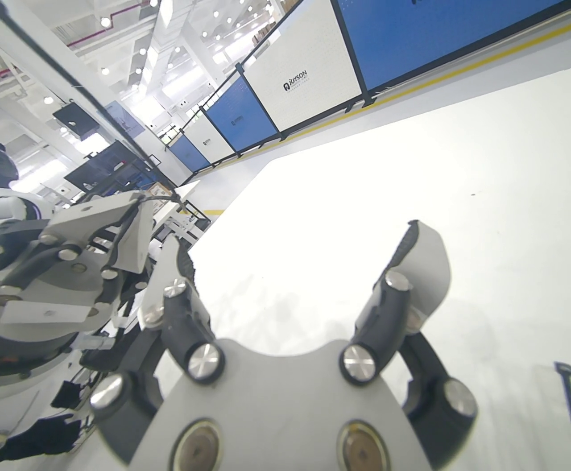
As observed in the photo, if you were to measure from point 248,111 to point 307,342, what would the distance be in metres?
3.329

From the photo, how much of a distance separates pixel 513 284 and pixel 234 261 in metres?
0.367

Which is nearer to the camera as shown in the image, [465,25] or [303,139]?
[465,25]

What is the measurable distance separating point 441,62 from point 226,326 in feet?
8.076

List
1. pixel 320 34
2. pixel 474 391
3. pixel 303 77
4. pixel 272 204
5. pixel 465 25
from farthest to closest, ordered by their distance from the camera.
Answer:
pixel 303 77, pixel 320 34, pixel 465 25, pixel 272 204, pixel 474 391

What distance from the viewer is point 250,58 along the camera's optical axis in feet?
7.765

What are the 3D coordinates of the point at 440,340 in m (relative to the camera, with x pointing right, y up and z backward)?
(0.115, -0.089, -0.152)

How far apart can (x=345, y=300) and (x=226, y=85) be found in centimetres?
344.5

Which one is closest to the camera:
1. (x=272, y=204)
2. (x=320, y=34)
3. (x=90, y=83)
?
(x=272, y=204)

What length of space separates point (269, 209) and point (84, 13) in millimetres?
7696

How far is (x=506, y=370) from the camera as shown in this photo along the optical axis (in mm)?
126

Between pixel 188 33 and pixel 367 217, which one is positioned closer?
pixel 367 217

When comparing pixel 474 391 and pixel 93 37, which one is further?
pixel 93 37

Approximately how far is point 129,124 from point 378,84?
474.2 centimetres

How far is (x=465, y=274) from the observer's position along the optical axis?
0.566 feet

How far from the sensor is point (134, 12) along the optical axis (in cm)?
457.3

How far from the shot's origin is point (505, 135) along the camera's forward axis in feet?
0.778

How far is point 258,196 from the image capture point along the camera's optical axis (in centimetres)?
53.5

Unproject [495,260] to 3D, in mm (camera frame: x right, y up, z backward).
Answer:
(171, -31, -168)

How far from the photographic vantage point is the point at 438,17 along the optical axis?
4.920 ft

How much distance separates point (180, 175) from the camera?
15.672ft

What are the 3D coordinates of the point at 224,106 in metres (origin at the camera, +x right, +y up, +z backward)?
(-1.007, 1.817, -3.086)

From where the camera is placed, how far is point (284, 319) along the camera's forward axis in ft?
0.790
